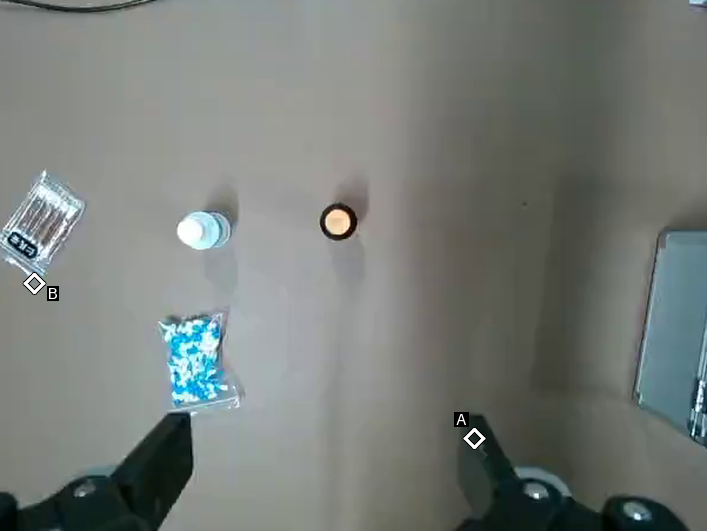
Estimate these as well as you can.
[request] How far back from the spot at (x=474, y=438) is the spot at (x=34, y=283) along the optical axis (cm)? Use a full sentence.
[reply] Behind the spot at (x=474, y=438), at a greater camera distance, sits the spot at (x=34, y=283), by 49.8 centimetres.
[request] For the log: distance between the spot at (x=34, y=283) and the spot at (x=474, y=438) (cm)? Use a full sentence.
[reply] Between the spot at (x=34, y=283) and the spot at (x=474, y=438), the distance is 68.5 centimetres.
